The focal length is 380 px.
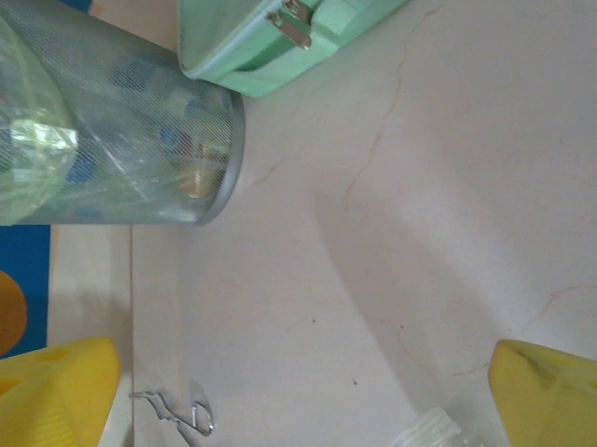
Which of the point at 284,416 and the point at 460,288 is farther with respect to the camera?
the point at 284,416

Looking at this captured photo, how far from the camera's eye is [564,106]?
20.8 centimetres

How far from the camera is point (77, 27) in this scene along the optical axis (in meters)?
0.34

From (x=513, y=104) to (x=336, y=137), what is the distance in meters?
0.15

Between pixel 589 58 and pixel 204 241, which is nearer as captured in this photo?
pixel 589 58

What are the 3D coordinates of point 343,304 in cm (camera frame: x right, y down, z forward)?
(3.8, 6.9, 32.2)

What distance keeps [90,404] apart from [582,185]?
0.24 m

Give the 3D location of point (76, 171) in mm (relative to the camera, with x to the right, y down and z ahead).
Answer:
(-200, -47, 341)

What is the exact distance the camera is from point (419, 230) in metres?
0.27

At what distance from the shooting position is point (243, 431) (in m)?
0.42

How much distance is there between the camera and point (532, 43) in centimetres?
22.3

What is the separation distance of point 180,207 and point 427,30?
12.65 inches

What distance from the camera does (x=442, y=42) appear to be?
0.27 meters

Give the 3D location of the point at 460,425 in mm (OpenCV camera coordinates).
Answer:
(103, 128, 240)

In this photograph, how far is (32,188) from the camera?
32.4 centimetres

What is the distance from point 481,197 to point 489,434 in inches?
5.66

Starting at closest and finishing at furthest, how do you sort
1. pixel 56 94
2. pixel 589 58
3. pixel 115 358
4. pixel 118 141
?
pixel 115 358 < pixel 589 58 < pixel 56 94 < pixel 118 141

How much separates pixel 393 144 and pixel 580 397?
0.25 metres

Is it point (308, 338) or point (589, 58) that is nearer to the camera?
point (589, 58)

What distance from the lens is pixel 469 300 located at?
0.24 metres

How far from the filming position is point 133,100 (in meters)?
0.37

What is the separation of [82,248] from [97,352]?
751mm

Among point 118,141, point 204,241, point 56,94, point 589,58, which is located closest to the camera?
point 589,58
